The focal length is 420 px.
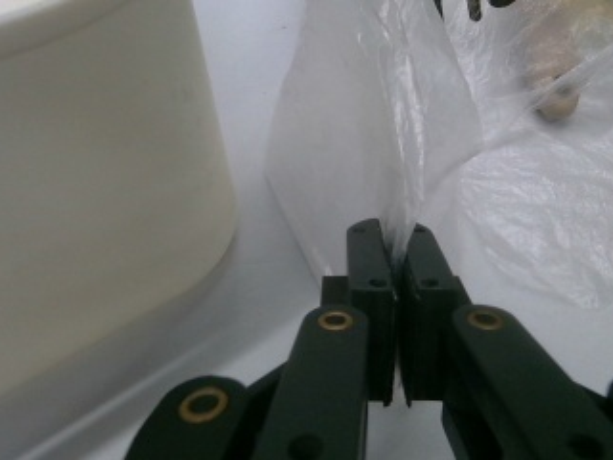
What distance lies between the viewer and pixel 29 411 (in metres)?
0.122

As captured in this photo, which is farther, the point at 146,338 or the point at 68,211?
the point at 146,338

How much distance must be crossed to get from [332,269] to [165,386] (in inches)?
2.29

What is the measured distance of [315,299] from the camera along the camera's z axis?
0.132 metres

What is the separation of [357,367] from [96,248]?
0.067 meters

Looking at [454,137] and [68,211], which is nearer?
[68,211]

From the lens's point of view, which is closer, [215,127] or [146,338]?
[215,127]

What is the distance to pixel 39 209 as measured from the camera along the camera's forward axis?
0.266 ft

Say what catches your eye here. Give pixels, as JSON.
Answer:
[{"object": "clear plastic bag", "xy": [550, 181]}]

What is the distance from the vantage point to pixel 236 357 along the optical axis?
0.125 m

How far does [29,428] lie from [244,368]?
59 millimetres

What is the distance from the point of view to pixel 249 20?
0.223 m

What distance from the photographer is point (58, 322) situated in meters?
0.107

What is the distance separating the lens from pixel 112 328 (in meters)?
0.124

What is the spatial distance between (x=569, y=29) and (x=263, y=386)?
21.4 centimetres

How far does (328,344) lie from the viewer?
0.066m

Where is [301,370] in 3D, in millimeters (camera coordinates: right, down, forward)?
(-1, 20, 60)

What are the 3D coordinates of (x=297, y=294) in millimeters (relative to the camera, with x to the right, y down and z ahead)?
(-2, 21, 134)
